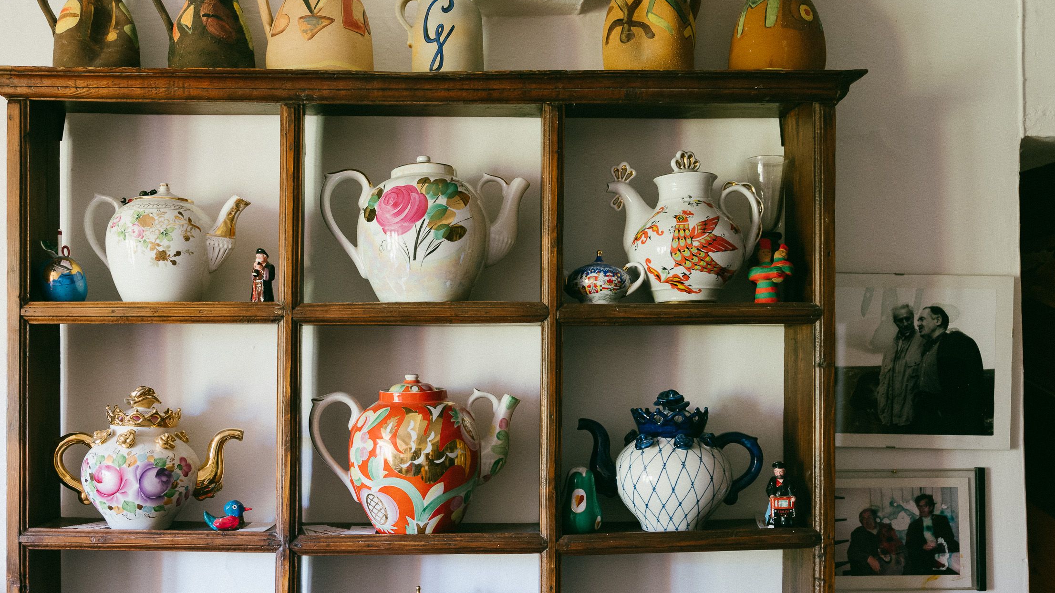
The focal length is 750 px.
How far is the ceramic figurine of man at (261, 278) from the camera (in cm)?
140.2
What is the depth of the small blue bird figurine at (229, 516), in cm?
138.2
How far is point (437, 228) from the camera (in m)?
1.36
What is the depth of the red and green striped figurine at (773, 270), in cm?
137.6
